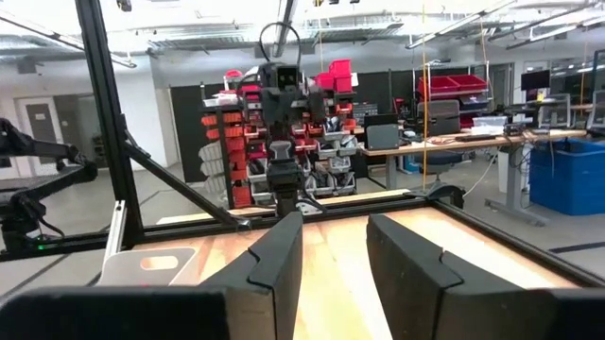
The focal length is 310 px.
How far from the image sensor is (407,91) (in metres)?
4.69

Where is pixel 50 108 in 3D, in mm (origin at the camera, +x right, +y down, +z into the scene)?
(-3908, -952, 4641)

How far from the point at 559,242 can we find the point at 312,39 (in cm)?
416.4

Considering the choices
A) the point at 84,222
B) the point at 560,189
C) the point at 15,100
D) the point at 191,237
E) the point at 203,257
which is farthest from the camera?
the point at 15,100

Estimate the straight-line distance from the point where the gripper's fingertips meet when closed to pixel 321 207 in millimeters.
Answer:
650

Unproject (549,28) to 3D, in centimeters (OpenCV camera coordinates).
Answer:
(394.5, -227.5, 486.2)

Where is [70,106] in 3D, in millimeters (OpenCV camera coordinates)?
(-3632, -989, 4680)

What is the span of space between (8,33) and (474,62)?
22.534 ft

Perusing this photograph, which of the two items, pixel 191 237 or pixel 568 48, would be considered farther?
pixel 568 48

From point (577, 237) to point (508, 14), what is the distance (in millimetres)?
4164

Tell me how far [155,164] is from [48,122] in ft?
17.81

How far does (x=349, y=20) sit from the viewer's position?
4.78m

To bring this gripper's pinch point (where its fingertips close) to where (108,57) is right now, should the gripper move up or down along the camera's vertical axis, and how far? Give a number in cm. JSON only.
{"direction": "up", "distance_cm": 26.1}

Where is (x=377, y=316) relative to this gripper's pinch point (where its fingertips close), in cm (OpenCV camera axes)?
(8.2, 16.9, 27.7)

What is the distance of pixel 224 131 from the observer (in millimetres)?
2581

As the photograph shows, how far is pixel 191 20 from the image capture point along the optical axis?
4.39m

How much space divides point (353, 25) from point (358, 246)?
490.9 cm

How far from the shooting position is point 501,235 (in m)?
0.55

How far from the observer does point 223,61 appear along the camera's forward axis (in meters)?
4.95

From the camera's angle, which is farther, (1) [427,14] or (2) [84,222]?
(1) [427,14]

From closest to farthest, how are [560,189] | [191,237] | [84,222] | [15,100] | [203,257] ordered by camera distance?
[203,257] → [191,237] → [560,189] → [84,222] → [15,100]

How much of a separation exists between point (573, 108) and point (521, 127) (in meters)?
2.56

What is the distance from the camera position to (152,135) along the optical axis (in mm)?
4983

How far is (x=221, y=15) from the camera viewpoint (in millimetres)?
4377

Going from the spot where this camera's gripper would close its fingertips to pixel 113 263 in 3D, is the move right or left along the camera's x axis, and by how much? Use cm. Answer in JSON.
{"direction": "left", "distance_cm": 28.4}

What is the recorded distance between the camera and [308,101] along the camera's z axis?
22.95 inches
